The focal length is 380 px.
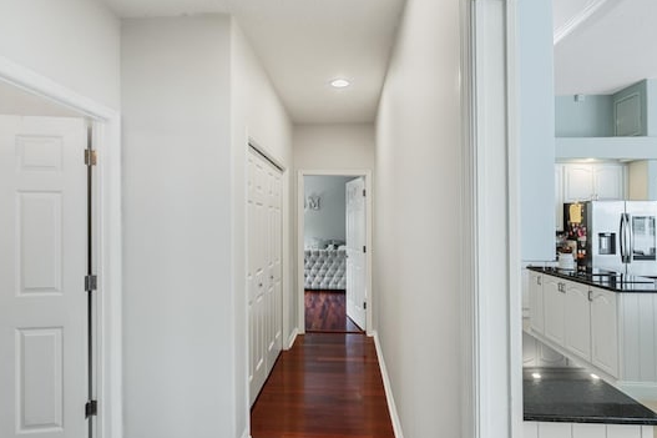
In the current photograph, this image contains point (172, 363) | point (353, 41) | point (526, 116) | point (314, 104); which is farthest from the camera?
point (314, 104)

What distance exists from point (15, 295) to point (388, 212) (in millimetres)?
2226

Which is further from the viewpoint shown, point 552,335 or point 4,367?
point 552,335

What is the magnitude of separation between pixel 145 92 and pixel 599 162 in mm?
5698

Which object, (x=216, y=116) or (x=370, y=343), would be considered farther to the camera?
(x=370, y=343)

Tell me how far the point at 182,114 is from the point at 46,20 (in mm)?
1057

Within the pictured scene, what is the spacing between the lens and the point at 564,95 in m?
5.35

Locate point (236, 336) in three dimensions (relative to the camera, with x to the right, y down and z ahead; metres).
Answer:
(-0.49, 0.62, 2.03)

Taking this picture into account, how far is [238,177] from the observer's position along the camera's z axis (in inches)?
83.4

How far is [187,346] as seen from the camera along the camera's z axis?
6.41 ft

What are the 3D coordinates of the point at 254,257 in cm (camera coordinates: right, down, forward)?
(-53, 28, 274)

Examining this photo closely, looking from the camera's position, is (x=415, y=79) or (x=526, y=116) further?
(x=415, y=79)

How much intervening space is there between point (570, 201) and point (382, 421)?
14.2 feet

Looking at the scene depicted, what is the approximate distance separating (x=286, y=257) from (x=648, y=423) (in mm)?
3177

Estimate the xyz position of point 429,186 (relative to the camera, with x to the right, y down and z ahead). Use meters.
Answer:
(0.37, -0.12, 1.39)

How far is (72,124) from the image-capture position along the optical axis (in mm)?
1819

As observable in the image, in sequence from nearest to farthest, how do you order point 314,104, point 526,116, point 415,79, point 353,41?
1. point 526,116
2. point 415,79
3. point 353,41
4. point 314,104

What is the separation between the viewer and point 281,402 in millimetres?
2683

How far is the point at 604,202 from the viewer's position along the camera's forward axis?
4.44m

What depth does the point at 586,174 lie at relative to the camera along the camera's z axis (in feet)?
17.3

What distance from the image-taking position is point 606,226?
4.42m

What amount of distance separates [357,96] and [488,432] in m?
2.96

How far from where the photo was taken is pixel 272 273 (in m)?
3.38
